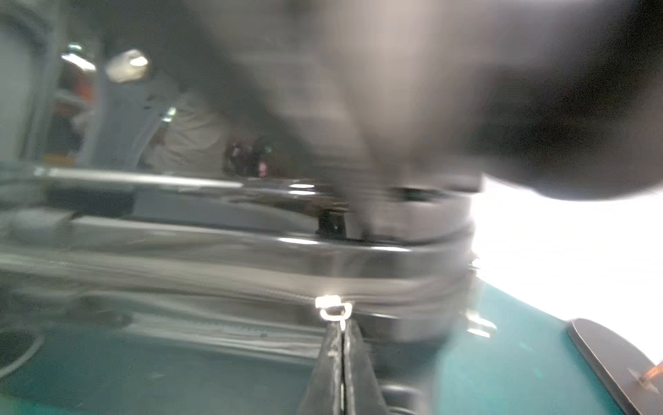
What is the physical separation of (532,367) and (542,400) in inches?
2.15

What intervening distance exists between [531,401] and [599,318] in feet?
1.010

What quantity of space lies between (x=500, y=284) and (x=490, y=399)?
0.934ft

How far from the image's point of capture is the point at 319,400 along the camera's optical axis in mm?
64

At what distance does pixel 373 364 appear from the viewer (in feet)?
0.678

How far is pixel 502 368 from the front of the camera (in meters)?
0.360

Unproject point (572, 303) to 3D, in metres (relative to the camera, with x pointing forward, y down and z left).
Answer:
(0.482, 0.190, -0.502)

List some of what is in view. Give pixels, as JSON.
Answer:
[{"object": "zippers", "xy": [336, 312]}]

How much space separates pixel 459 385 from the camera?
0.323 m

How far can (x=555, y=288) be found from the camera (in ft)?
1.607

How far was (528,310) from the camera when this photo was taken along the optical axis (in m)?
0.499

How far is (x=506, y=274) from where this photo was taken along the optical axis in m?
0.520

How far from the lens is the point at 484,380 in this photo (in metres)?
0.336

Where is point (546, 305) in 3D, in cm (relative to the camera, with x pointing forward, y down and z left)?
(50.0, 20.2, -46.4)
